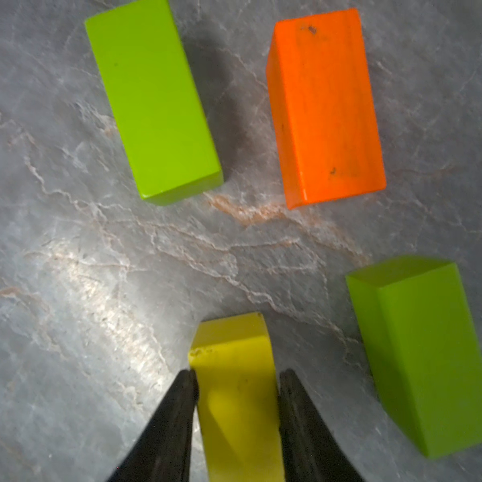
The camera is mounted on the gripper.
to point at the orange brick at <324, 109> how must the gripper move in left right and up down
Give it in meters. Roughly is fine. Right 0.03 meters; up 0.08 meters.
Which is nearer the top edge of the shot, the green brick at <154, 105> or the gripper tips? The green brick at <154, 105>.
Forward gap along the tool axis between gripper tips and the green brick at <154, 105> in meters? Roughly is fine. 0.04 meters.
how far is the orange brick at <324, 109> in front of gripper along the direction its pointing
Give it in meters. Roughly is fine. 0.04 meters.
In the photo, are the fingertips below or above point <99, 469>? Above.
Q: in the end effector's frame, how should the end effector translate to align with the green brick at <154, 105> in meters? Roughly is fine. Left 0.03 meters; up 0.08 meters.
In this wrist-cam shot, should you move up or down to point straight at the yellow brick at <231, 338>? Up.
